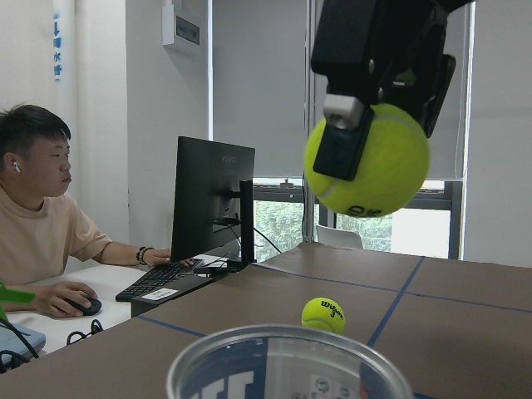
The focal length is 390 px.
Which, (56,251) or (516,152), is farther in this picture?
(516,152)

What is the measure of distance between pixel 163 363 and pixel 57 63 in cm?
218.0

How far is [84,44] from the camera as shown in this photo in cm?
225.3

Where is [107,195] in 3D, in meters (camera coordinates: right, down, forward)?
(-0.938, -0.032, 2.275)

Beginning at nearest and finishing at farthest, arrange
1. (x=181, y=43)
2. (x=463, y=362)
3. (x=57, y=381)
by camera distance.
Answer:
(x=57, y=381), (x=463, y=362), (x=181, y=43)

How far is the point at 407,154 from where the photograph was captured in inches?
7.62

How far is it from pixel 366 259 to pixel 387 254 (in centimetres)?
9.5

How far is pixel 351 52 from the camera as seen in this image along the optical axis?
0.16 m

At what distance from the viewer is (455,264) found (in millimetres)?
1107

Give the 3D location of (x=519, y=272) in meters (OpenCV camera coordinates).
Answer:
(0.679, 0.190, 1.028)

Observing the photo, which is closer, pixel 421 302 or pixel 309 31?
pixel 421 302

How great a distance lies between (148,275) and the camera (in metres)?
1.26

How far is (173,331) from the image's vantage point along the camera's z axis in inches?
25.35

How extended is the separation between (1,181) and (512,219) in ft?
7.74

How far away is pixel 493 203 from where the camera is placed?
216.4 centimetres

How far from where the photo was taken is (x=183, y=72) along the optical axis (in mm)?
2608

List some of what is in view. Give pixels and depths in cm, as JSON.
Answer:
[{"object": "held ball", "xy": [366, 162], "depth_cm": 19.3}]
